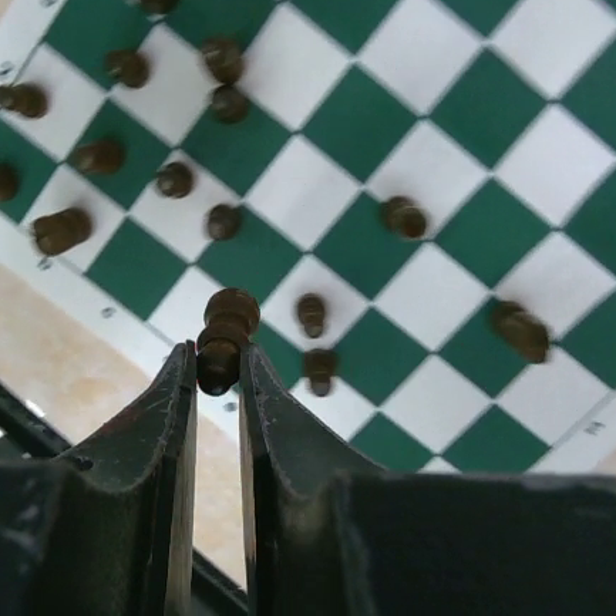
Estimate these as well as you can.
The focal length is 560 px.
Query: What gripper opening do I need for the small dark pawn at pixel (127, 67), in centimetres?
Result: about 1.5 cm
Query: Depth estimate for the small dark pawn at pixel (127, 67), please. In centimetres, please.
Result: about 21.6 cm
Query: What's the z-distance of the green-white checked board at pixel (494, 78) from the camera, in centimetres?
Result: about 22.4 cm
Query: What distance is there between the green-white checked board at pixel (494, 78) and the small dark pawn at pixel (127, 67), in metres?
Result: about 0.147 m
